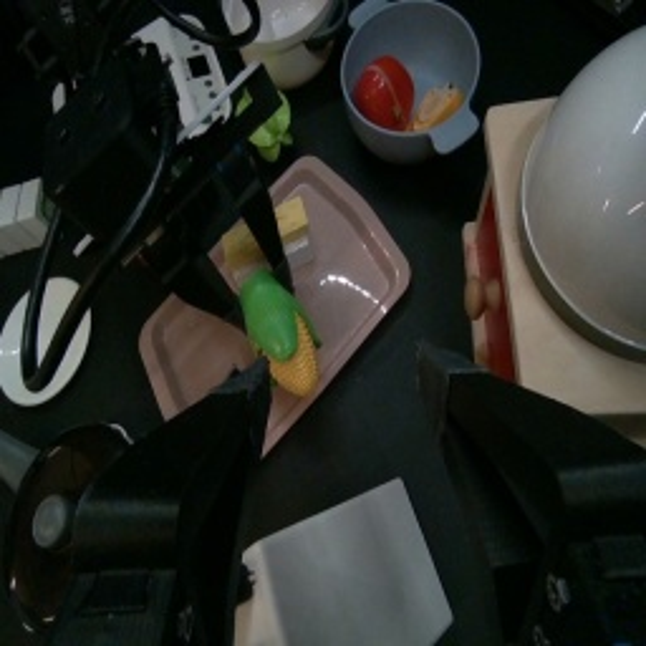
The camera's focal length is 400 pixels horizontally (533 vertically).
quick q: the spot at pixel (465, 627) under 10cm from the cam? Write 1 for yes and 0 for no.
0
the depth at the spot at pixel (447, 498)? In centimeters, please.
Around 28.7cm.
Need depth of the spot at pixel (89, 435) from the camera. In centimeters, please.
Around 33.4cm.
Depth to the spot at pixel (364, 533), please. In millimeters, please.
Around 221mm.
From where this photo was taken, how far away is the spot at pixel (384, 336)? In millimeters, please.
Around 336mm.
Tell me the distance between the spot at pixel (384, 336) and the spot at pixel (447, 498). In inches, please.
Around 4.2in.
